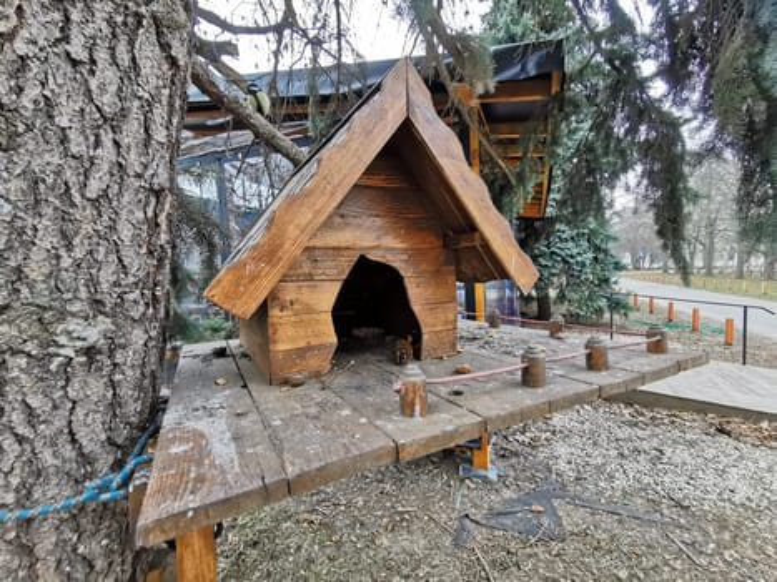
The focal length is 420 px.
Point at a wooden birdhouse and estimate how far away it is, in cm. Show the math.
Pixel: (368, 240)
Opposite edges: (252, 356), (461, 150)
Apparent size = √((461 - 252)² + (356 - 150)²) = 293 px
Real size ≈ 64.4 cm
Depth = focal length · real size / apparent size = 420 · 64.4 / 293 = 92.3 cm
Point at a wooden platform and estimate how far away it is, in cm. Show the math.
Pixel: (341, 421)
Opposite edges: (157, 461), (701, 356)
Apparent size = √((701 - 157)² + (461 - 356)²) = 554 px
Real size ≈ 88.8 cm
Depth = focal length · real size / apparent size = 420 · 88.8 / 554 = 67.3 cm
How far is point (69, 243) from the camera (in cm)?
69.7
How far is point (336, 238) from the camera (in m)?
0.92
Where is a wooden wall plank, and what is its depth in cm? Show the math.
Pixel: (348, 258)
Opposite edges: (290, 266), (451, 258)
Apparent size = √((451 - 290)² + (266 - 258)²) = 161 px
Real size ≈ 35.7 cm
Depth = focal length · real size / apparent size = 420 · 35.7 / 161 = 93.1 cm
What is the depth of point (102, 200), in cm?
73.0
